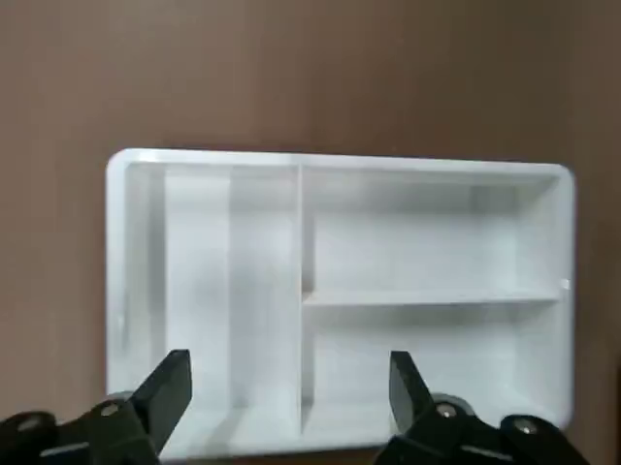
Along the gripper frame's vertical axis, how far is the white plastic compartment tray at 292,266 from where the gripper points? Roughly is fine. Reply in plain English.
Move the gripper 3 cm up.
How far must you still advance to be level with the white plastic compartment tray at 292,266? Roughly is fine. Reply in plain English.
Close to 6 cm.
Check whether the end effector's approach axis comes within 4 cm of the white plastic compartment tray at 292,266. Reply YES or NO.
YES
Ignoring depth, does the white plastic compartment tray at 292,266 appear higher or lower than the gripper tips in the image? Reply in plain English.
The white plastic compartment tray at 292,266 is higher in the image.
